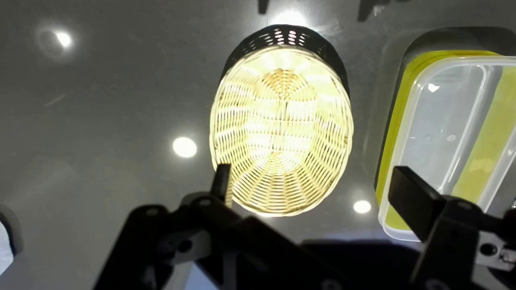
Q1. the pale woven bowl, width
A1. 16.2cm

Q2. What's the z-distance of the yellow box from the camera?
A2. 37.2cm

